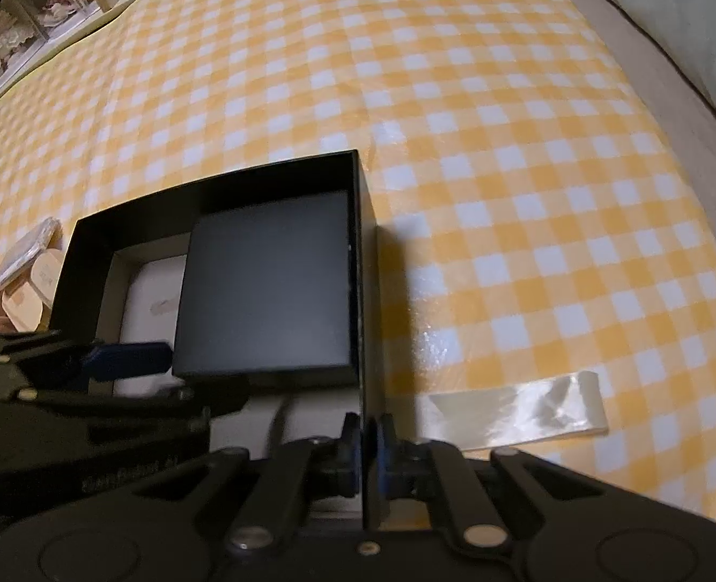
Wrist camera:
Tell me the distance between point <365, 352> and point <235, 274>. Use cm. 7.8 cm.
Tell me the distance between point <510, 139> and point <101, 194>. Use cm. 35.3 cm.
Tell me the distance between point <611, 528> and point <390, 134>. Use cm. 27.2 cm.
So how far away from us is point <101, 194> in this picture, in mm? 313 mm.
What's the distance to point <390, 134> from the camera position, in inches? 10.7 in.
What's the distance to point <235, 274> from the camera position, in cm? 18.3 cm.
